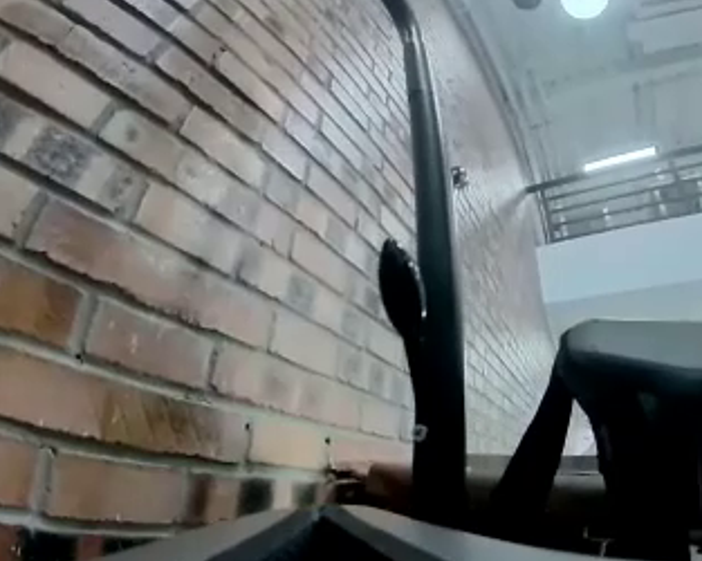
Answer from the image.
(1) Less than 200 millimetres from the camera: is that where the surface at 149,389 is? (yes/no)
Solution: No
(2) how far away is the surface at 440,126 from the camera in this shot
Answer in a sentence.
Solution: Measured from the camera, the surface at 440,126 is 245 millimetres away.
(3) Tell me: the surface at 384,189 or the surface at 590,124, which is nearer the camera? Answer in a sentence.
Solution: Between the surface at 384,189 and the surface at 590,124, the one that comes first in depth is the surface at 384,189.
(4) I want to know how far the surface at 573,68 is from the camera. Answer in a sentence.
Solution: The camera's distance to the surface at 573,68 comes out to 4077 millimetres.
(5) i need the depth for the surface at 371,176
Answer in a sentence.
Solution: The scene depth at the surface at 371,176 is 656 millimetres.
